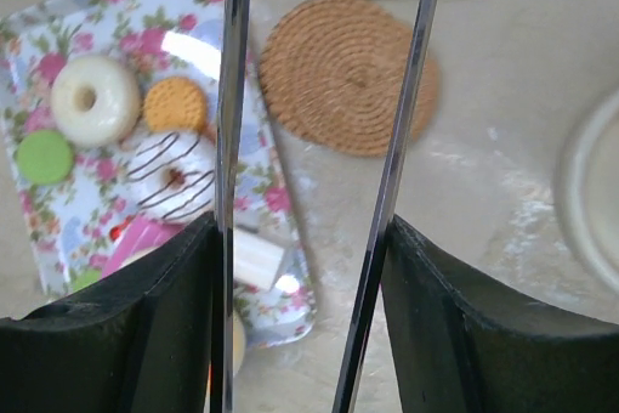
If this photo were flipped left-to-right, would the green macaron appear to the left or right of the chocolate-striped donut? right
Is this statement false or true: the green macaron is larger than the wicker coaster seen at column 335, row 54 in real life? false
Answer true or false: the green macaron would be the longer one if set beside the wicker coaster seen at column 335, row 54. false
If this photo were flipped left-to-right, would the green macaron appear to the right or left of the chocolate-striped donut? right
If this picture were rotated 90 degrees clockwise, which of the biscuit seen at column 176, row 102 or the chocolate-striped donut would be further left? the chocolate-striped donut
